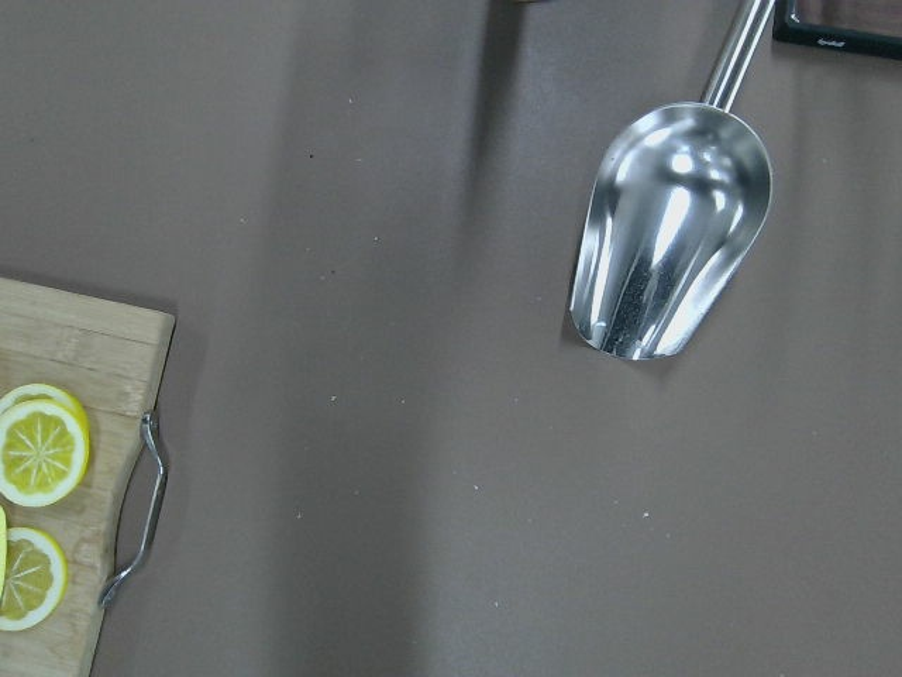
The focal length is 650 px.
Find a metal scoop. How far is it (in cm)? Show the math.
Location: (675, 233)
Endpoints: (610, 148), (769, 204)
Span in pixels = √((769 - 610)² + (204 - 148)²) = 169 px
Physical span ≈ 9.8 cm
Distance = focal length · physical span / span in pixels = 650 · 9.8 / 169 = 37.7 cm
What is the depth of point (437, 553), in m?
0.395
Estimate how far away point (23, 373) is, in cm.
39.4
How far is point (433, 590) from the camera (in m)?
0.393
